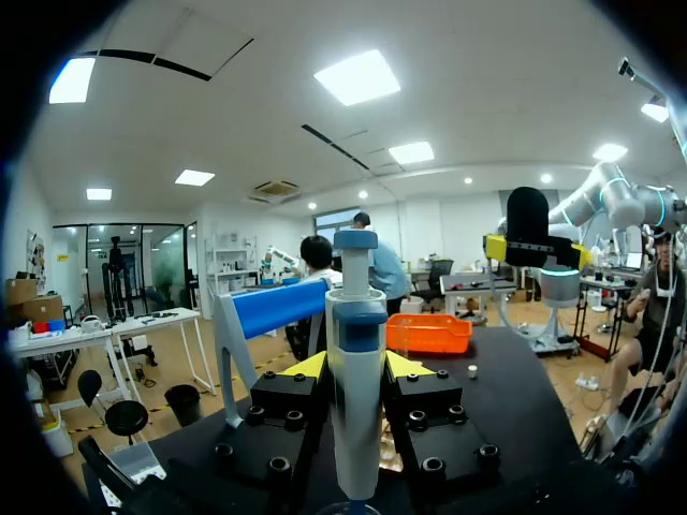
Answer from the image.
please estimate depth for the pipette seen at x=357, y=398 -> Approximately 0.3 feet.
Report the depth value at the spot at pixel x=278, y=131. -> Approximately 7.4 feet.
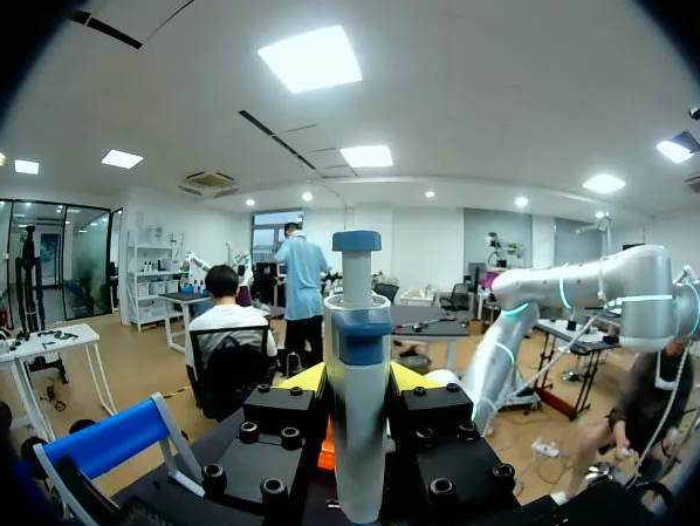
please estimate depth for the spot at pixel x=281, y=120 -> Approximately 7.0 feet.
Report the depth value at the spot at pixel x=359, y=144. -> Approximately 9.0 feet.
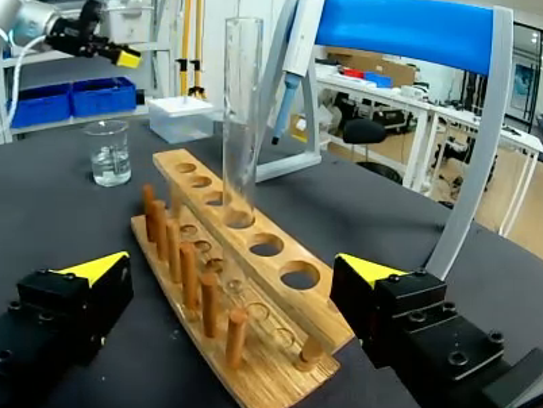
please estimate depth for the wooden rack seen at x=228, y=289 -> Approximately 0.7 feet.
Report the depth value at the test tube seen at x=242, y=112. -> Approximately 0.5 feet.
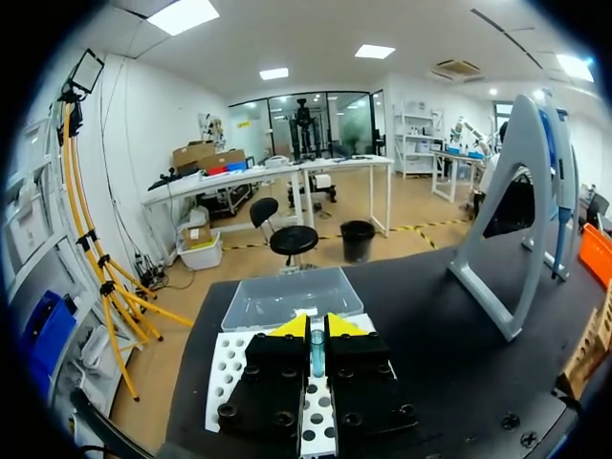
please estimate depth for the spot at pixel x=267, y=263 -> Approximately 5.6 feet.
Report the depth value at the white tip box seen at x=229, y=368. -> Approximately 0.4 feet.
